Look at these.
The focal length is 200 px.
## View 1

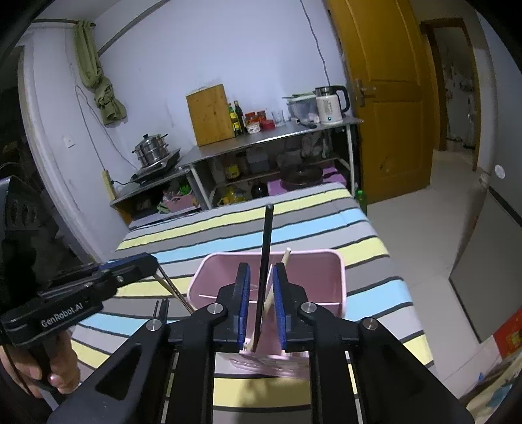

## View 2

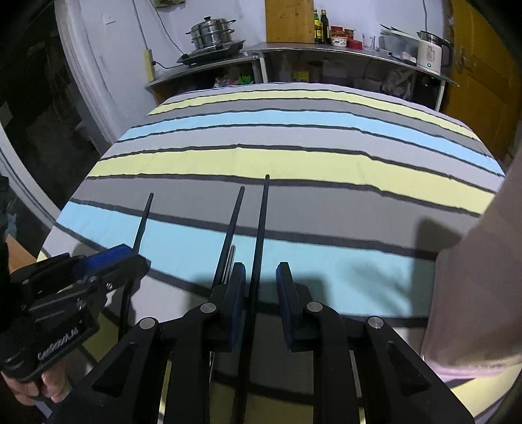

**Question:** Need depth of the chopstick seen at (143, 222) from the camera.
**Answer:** 17.1 centimeters.

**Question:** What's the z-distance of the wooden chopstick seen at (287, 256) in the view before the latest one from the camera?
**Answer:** 19.3 centimeters.

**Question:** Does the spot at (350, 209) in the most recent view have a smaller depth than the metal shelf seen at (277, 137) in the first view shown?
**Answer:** Yes.

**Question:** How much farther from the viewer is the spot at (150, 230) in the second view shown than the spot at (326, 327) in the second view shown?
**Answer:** 9.9 centimeters.

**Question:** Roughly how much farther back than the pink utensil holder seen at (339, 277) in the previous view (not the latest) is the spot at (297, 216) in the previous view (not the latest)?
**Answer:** 30.3 centimeters.

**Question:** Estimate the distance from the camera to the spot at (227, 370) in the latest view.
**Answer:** 9.2 centimeters.

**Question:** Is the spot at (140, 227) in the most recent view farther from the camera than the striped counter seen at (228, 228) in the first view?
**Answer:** No.

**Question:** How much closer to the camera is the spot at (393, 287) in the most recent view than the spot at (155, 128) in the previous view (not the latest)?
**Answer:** 129.3 centimeters.

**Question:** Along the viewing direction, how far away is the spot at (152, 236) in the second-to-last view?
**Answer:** 57.9 centimeters.

